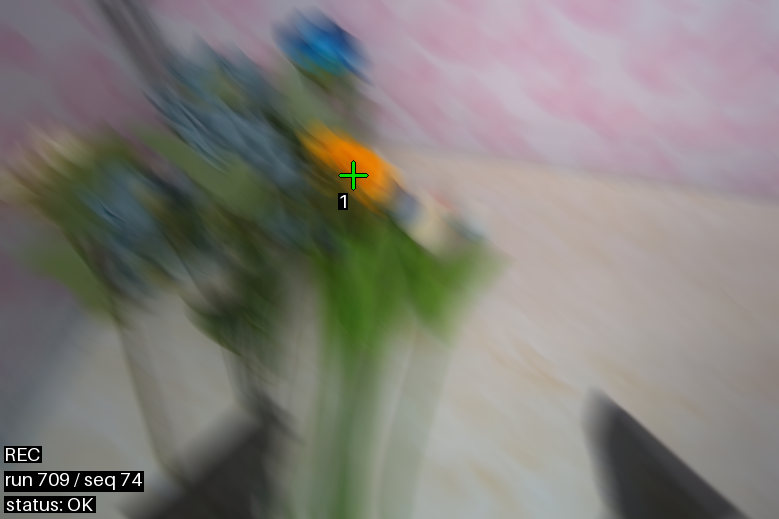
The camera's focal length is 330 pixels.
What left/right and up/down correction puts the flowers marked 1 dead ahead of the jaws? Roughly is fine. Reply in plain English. Along its own axes, the gripper should go toward the flowers marked 1 by 6 centimeters left and 0 centimeters up.
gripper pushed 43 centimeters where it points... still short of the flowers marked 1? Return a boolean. false
